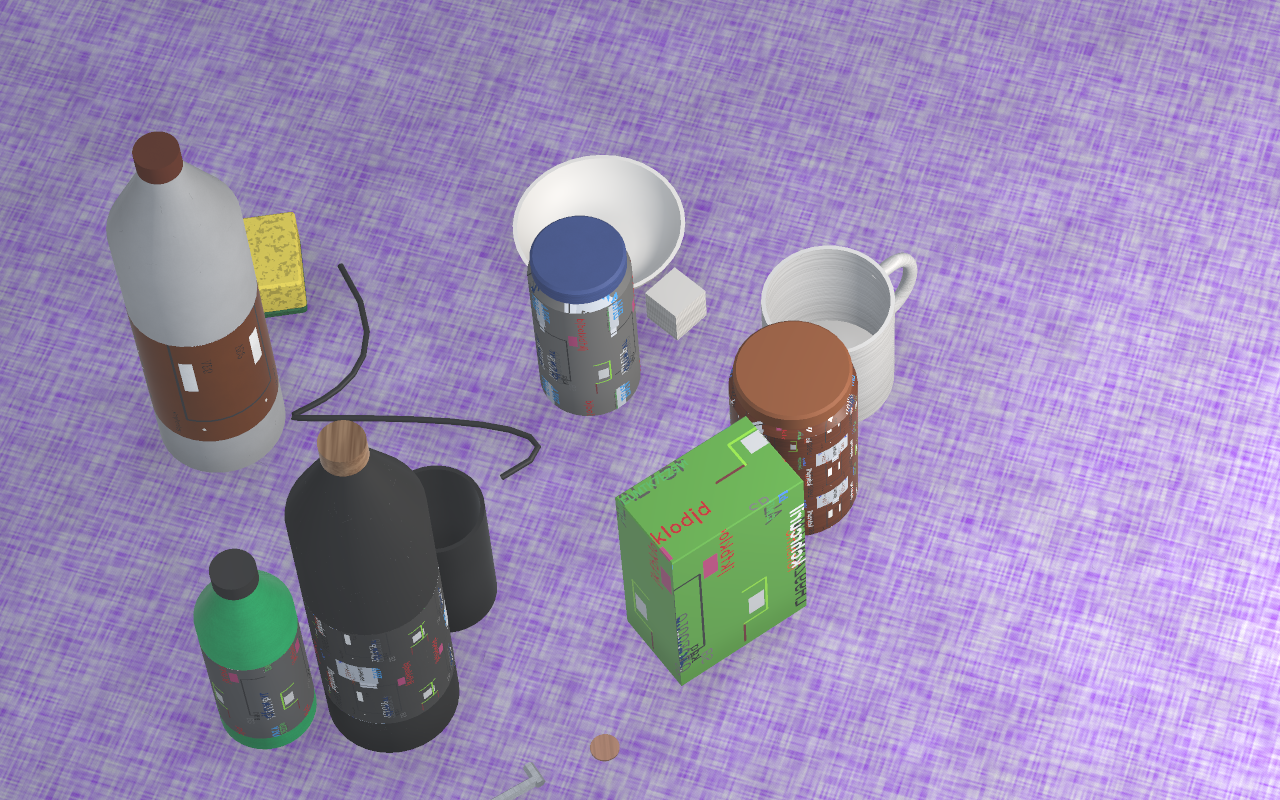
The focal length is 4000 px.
camera to the box at (713,550) distance pls
In camera coordinates, the box at (713,550) has a depth of 2.53 m.
Does the bottle at (195,310) fit in 0.04 m of space side to side?
No
What's the depth of the bottle at (195,310) in this frame?
The bottle at (195,310) sits 2.59 m from the camera.
